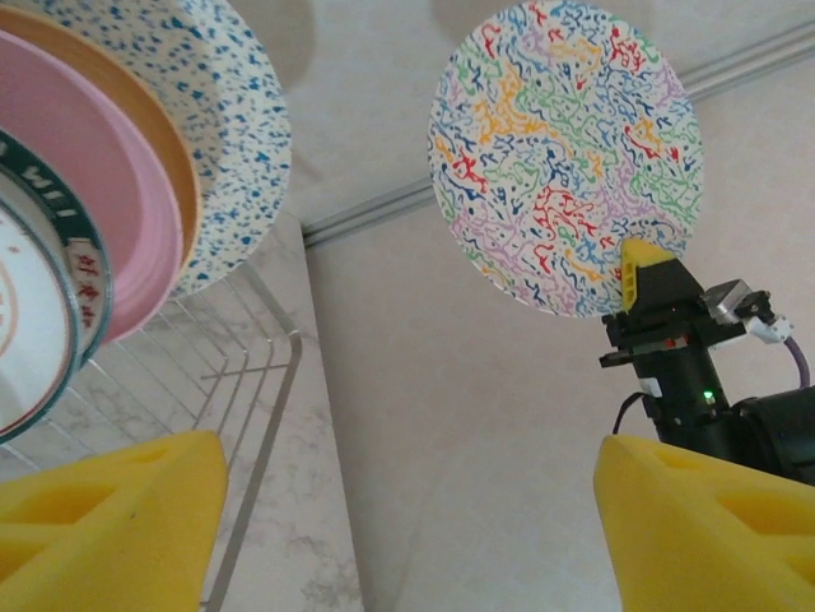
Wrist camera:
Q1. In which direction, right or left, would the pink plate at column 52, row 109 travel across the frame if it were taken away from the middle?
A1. left

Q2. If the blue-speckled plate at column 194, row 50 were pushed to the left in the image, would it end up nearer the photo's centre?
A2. no

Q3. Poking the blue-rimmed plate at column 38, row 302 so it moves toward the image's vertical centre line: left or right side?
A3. left

